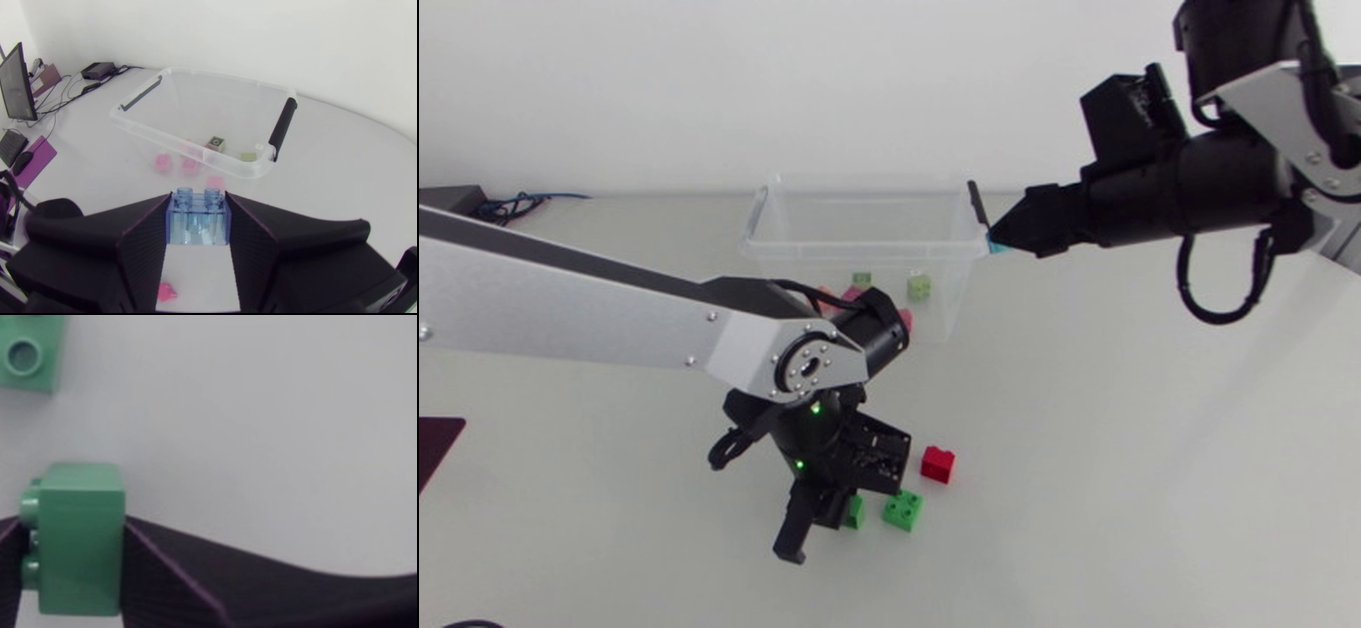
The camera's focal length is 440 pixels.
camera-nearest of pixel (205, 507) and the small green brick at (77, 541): the small green brick at (77, 541)
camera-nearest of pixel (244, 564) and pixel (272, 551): pixel (244, 564)
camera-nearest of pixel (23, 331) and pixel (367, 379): pixel (23, 331)
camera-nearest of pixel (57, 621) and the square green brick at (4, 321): the square green brick at (4, 321)
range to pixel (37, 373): 9.5 centimetres
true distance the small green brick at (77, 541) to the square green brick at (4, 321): 5.5 centimetres
